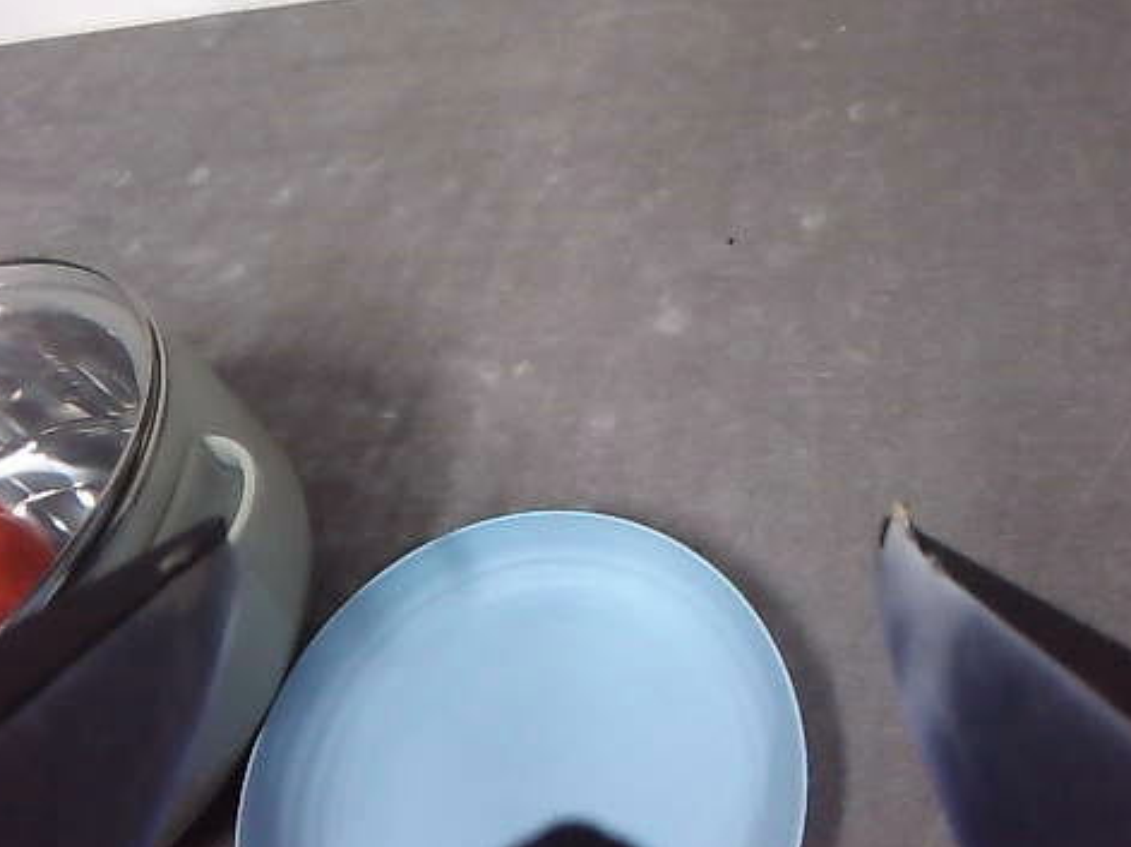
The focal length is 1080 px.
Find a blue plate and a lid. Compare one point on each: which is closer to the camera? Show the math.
Blue plate: at (541, 670), depth ≈ 41.3 cm
Lid: at (1, 377), depth ≈ 46.9 cm
Depths: 41.3 < 46.9
Answer: blue plate
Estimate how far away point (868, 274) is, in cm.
49.9
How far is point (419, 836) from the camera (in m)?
0.385
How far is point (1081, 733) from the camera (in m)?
0.090
